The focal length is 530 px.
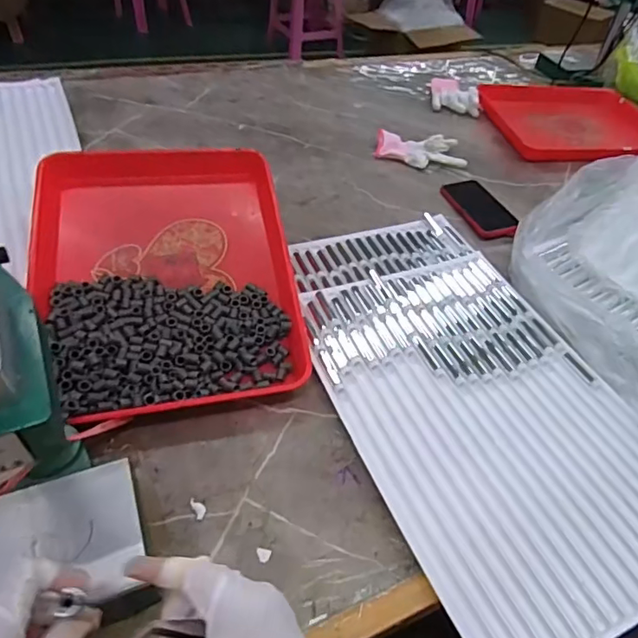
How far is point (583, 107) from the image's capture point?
48.53 inches

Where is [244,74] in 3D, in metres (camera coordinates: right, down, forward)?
(-0.166, -0.560, 1.255)

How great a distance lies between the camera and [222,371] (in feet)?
2.03

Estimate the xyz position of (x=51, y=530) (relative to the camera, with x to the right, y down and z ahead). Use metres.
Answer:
(-0.220, 0.176, 0.455)

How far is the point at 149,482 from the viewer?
53.9cm

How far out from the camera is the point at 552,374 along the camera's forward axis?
2.069 feet

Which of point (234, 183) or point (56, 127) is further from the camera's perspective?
point (56, 127)

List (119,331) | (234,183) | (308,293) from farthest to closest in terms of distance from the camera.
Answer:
(234,183) > (308,293) > (119,331)

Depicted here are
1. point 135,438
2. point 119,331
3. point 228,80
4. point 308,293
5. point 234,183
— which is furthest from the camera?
point 228,80

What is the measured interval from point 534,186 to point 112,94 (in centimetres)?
88.0

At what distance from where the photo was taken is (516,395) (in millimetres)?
605

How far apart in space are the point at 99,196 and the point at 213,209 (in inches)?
5.80

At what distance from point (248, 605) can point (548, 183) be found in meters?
0.96

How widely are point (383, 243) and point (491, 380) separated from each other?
0.30 meters

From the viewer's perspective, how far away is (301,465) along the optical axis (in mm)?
557

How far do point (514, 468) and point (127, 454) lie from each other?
1.322 feet

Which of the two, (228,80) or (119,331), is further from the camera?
(228,80)

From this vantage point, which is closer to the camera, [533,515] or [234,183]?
[533,515]

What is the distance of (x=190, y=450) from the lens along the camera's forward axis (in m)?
0.57

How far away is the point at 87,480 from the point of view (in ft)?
1.61

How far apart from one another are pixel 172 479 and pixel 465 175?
2.499ft

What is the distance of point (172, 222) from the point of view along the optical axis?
2.491 ft

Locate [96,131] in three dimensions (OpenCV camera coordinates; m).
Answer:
(-0.404, -0.344, 1.032)
